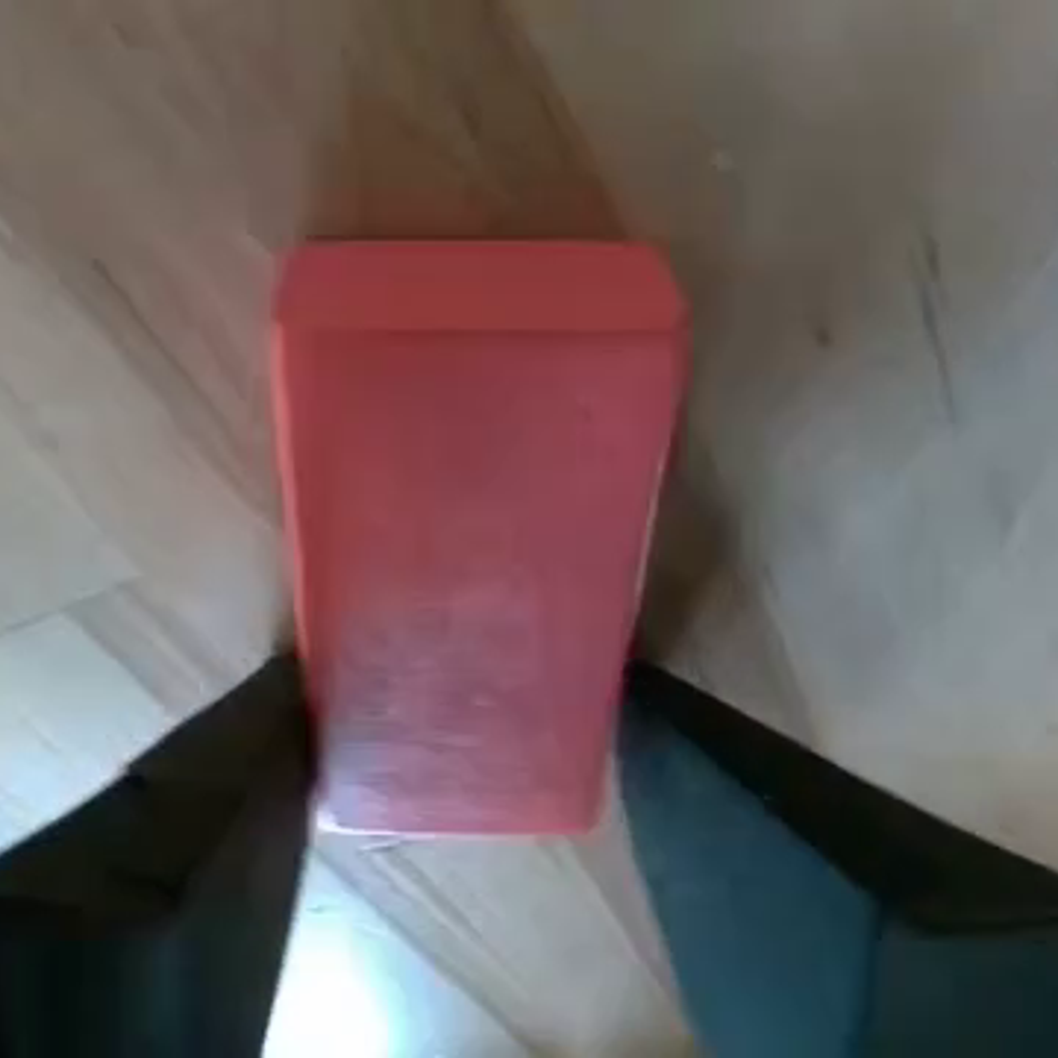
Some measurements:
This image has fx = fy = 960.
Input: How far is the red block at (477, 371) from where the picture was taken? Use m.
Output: Roughly 0.067 meters.
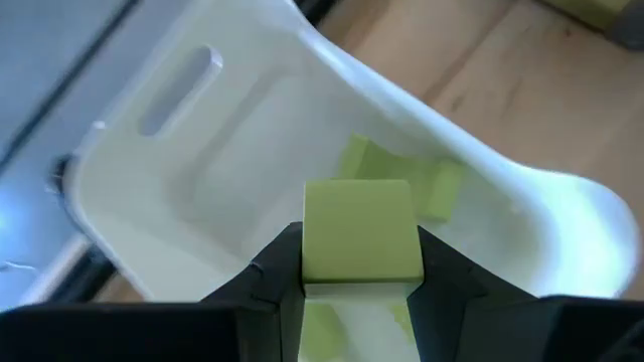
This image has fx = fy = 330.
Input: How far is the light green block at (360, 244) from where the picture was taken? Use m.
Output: Roughly 0.084 meters.
